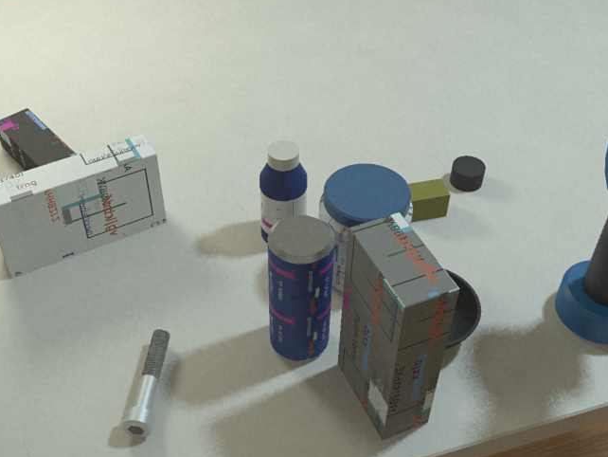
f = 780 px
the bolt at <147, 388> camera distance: 63.9 centimetres
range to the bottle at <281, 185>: 72.9 centimetres
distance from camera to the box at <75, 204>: 73.2 centimetres
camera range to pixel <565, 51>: 105.4 centimetres
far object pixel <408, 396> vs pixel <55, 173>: Pixel <55, 173>
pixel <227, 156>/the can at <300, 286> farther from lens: Pixel <227, 156>
